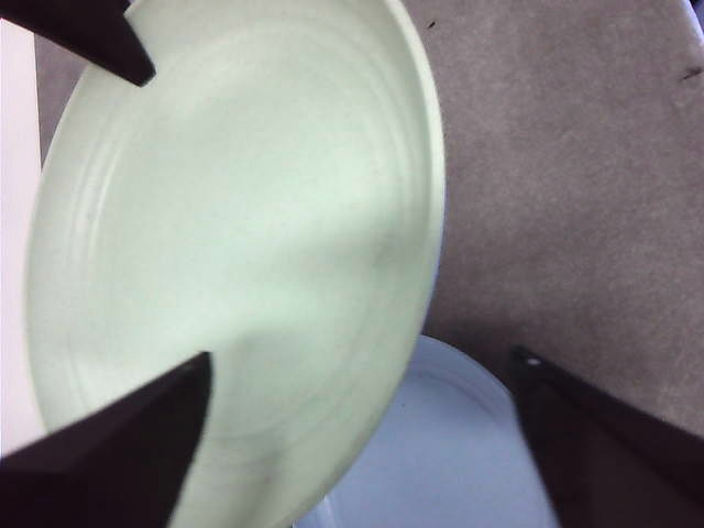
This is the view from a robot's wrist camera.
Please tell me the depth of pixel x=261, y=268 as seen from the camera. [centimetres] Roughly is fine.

Approximately 17 cm

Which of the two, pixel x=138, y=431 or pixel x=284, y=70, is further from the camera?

Pixel x=284, y=70

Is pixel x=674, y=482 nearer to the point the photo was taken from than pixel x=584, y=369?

Yes

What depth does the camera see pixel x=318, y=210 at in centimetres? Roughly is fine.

Approximately 16 cm

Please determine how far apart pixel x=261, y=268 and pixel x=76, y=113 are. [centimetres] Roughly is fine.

Approximately 10 cm

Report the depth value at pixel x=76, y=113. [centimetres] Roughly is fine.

Approximately 19 cm

